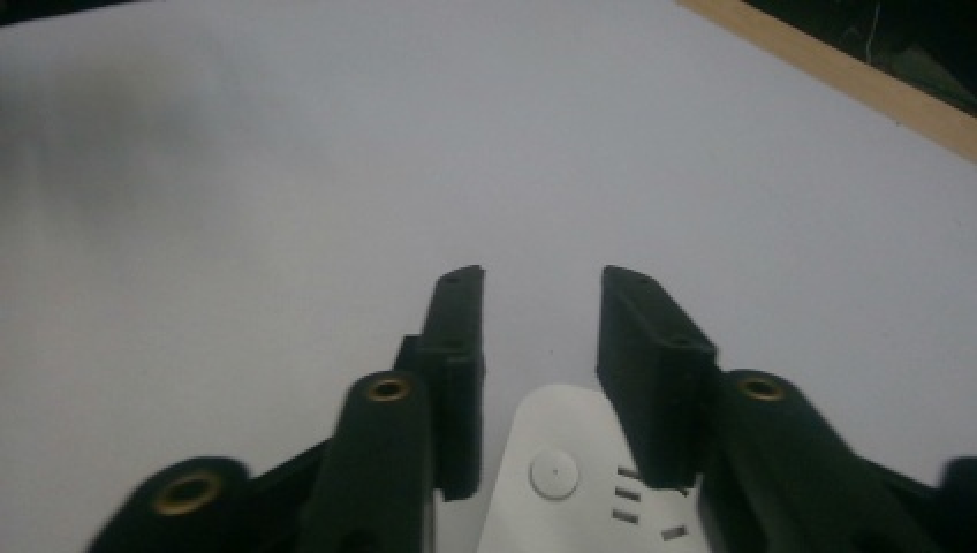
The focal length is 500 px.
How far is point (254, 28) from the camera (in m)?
0.389
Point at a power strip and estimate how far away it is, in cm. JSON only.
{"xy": [574, 505], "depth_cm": 14.6}
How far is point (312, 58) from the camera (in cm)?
36.3
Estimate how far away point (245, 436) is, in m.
0.187
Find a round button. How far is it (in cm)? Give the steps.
Location: (554, 473)
Opposite edges: (554, 450), (554, 498)
Apparent size = 498 - 450 = 48 px
Real size ≈ 1.4 cm
Depth = focal length * real size / apparent size = 500 * 1.4 / 48 = 14.6 cm
